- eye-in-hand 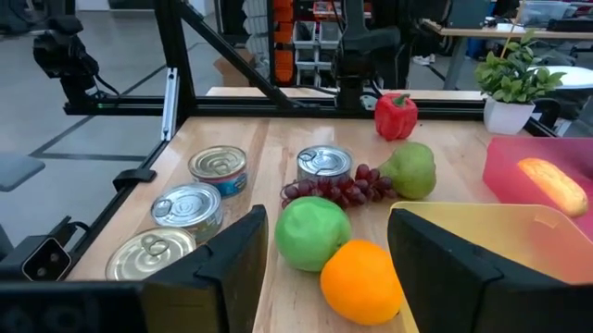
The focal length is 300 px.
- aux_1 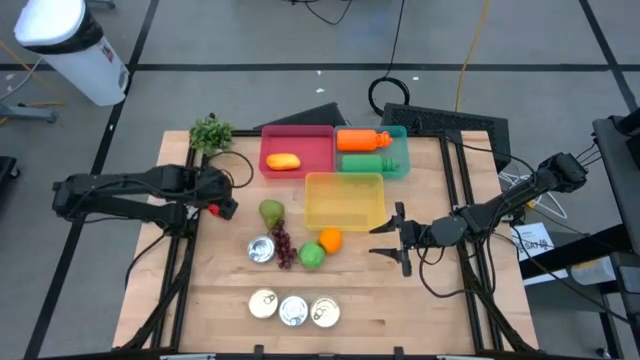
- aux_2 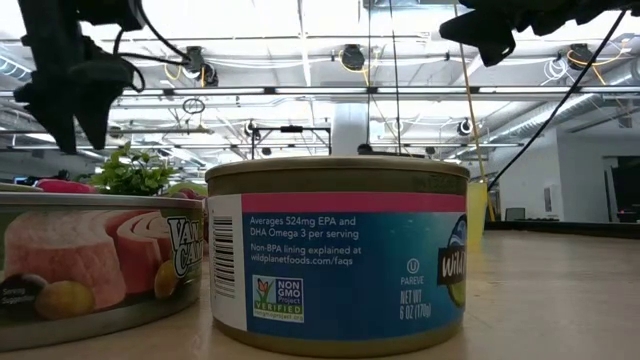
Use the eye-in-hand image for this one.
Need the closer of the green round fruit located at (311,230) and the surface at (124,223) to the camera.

the green round fruit located at (311,230)

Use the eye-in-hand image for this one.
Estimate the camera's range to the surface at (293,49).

~93.5 inches

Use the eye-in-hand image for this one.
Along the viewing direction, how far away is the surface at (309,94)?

~29.1 inches

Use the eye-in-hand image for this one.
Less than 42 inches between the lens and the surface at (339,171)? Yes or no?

yes

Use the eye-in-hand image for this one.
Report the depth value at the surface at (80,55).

~23.7 inches

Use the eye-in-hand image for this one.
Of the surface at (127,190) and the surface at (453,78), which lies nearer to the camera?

the surface at (127,190)

